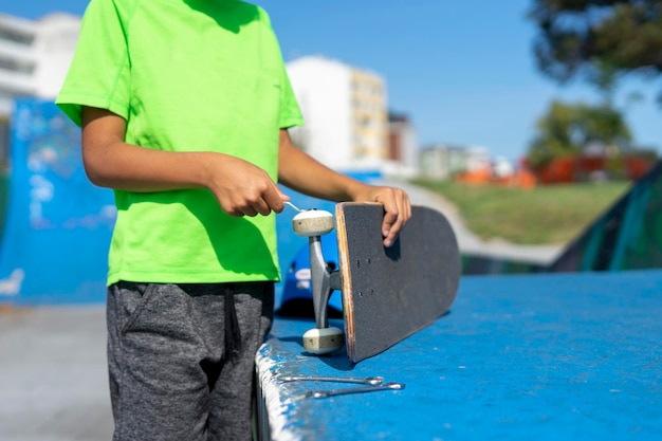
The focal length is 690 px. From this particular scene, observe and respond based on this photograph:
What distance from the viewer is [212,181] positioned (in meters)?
1.10

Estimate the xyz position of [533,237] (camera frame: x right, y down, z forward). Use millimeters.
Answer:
(3813, 319, 12992)

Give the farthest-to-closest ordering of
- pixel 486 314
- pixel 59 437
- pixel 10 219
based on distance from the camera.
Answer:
pixel 10 219
pixel 59 437
pixel 486 314

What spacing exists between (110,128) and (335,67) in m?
60.9

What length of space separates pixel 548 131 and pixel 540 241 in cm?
3550

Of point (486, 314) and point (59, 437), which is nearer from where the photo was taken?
point (486, 314)

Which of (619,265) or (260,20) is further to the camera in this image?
(619,265)

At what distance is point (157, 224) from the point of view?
1.20m

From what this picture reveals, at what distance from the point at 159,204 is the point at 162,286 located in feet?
0.47

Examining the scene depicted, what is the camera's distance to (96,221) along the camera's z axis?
6.86 meters

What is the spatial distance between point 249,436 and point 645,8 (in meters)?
12.5

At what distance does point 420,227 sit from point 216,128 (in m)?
0.55

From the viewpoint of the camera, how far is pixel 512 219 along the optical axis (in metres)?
14.4

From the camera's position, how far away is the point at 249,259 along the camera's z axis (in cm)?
127

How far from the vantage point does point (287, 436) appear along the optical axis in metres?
0.78

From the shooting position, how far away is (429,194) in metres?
17.6

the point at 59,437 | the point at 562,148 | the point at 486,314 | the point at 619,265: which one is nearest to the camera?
the point at 486,314

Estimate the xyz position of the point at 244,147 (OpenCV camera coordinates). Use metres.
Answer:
(-0.16, -0.14, 1.30)

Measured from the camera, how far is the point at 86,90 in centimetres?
119

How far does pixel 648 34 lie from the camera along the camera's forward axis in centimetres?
1134

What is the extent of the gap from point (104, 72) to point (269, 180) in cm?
38

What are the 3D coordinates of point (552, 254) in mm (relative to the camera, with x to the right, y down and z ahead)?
(3664, 560, 11414)

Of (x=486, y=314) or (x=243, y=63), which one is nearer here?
(x=243, y=63)
